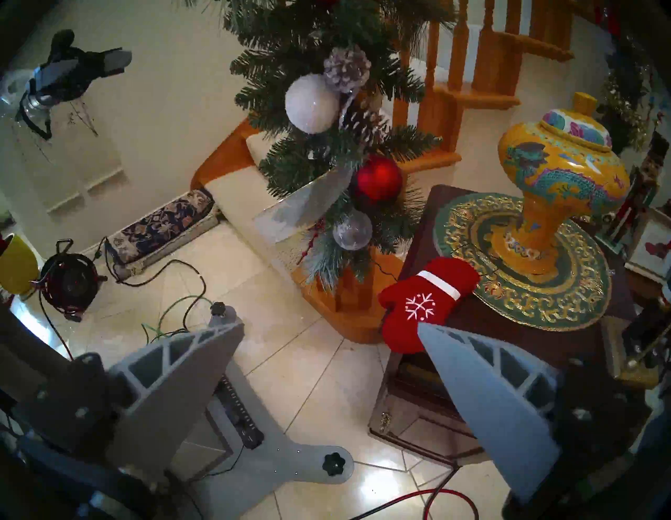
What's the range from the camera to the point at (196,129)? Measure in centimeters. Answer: Approximately 142.5 cm.
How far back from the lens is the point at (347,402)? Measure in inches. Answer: About 32.5 in from the camera.
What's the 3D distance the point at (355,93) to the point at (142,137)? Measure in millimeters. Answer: I get 1517 mm.
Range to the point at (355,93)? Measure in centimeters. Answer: Estimated at 26.5 cm.
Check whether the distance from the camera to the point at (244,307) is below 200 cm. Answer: yes
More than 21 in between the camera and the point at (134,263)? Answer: yes
